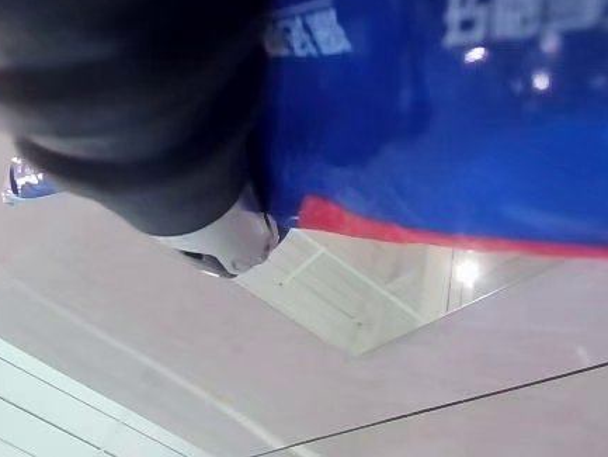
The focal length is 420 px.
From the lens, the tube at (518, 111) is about 86 millimetres away.
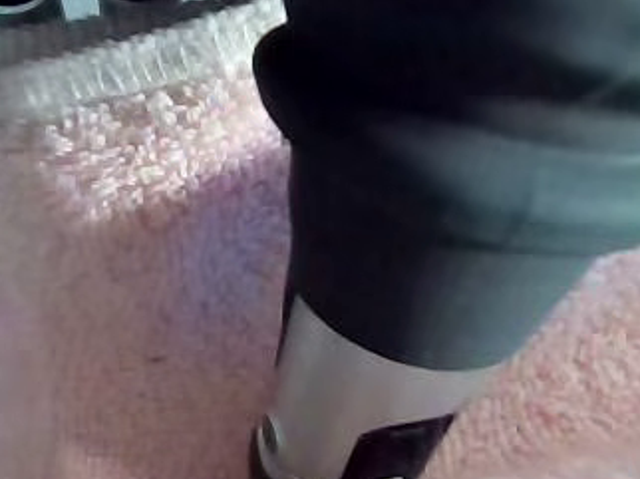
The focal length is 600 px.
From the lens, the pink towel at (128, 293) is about 116 millimetres away.
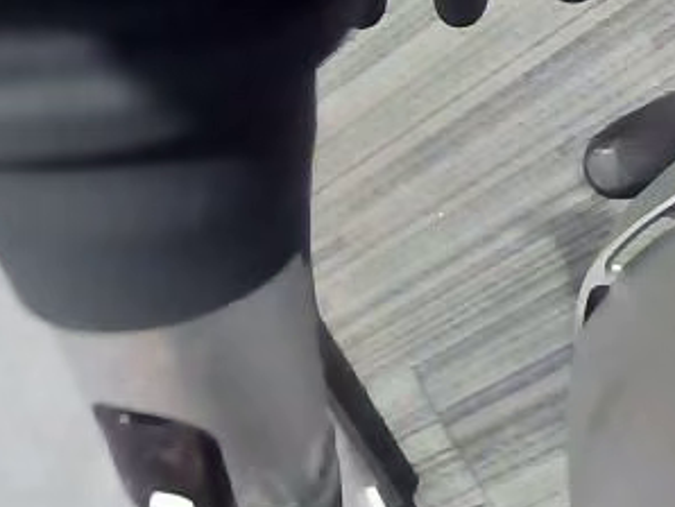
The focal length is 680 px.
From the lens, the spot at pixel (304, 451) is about 83 millimetres away.
